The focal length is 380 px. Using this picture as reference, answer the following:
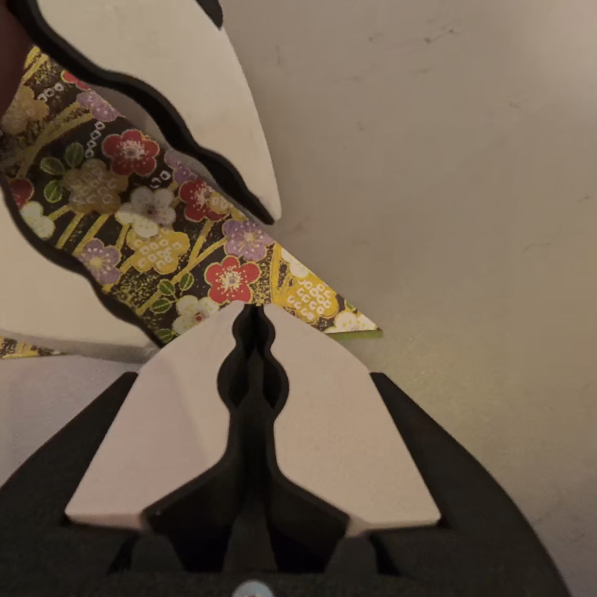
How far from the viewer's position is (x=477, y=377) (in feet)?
0.48

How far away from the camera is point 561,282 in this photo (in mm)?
160

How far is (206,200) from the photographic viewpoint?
0.15 metres

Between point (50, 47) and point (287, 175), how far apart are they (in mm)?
93

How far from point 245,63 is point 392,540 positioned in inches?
7.15

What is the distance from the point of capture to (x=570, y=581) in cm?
13.2

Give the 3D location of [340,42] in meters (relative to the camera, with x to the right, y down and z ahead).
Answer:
(0.016, -0.106, 0.179)

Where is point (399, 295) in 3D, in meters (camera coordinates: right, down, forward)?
(0.037, 0.000, 0.153)

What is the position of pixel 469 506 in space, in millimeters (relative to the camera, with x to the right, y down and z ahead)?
(29, 36, 66)

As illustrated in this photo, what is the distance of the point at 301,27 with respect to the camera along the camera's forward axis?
17.9 centimetres

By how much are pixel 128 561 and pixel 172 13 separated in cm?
11.0

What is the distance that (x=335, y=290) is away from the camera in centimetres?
15.1

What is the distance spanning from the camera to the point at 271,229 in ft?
0.51

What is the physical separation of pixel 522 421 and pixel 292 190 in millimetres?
122

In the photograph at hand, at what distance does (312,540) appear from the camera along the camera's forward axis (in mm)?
67

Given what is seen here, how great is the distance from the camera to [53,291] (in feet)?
0.29
